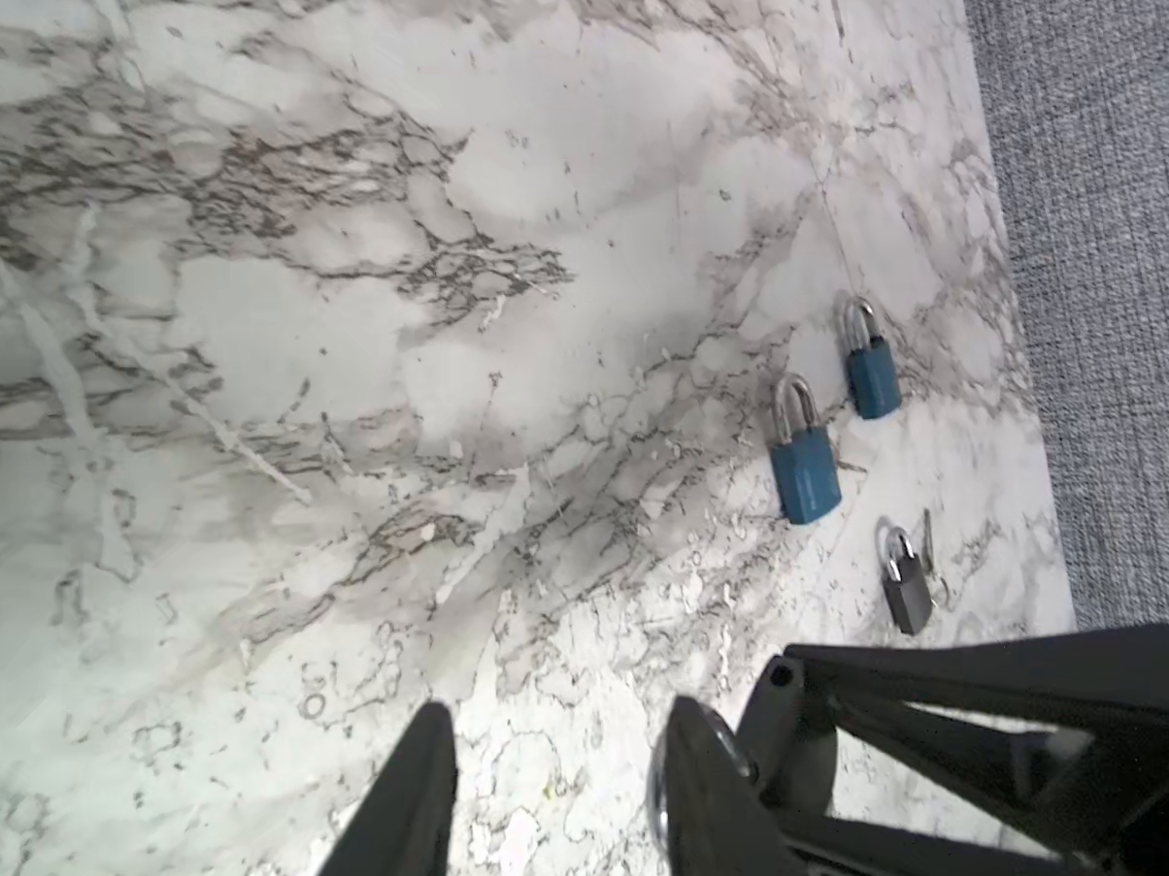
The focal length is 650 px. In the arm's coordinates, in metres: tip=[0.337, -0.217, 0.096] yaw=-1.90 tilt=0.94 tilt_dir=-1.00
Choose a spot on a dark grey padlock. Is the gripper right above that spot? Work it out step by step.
Dark grey padlock: at (907, 589)
Going straight down, the gripper lands at: (311, 651)
Gap right in the image ≈ 0.317 m
Gap up in the image ≈ -0.006 m (measured in the arm's xy plane; from this camera angle, the point appears above the landing spot)
Image right, in the arm's axes = (cos(yaw), sin(yaw)) = (cos(-1.90), sin(-1.90)) = (-0.323, -0.946)
Image up, in the arm's axes = (-sin(yaw), cos(yaw)) = (0.946, -0.323)
Move = gap right × image right + gap up × image up = 0.317 × (-0.323, -0.946) + (-0.006) × (0.946, -0.323) = (-0.108, -0.298) m
New position = tip + move = (0.337, -0.217) + (-0.108, -0.298) = (0.229, -0.515) m
Length of the move = √((-0.108)² + (-0.298)²) = 0.317 m
Lined up (within 0.02 m)? 0.317 ≥ 0.02, so no
